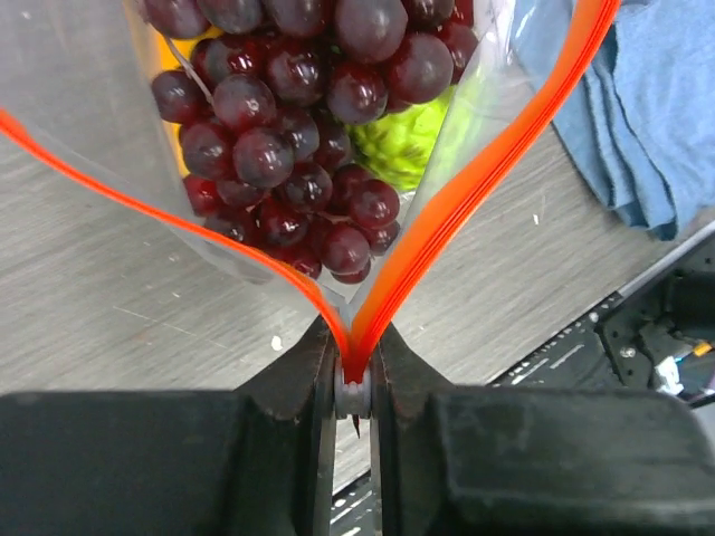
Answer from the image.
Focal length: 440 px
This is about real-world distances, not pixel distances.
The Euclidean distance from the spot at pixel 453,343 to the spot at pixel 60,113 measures 29.9 cm.
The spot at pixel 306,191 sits 14.5 cm from the camera.
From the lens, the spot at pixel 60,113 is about 24.7 cm away.
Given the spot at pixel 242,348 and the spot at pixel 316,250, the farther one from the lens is the spot at pixel 242,348.
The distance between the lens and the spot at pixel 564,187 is 37.8 cm.
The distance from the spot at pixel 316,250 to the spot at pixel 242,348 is 15.1 cm.
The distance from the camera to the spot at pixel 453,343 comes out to 34.0 cm.
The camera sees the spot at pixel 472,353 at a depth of 34.7 cm.
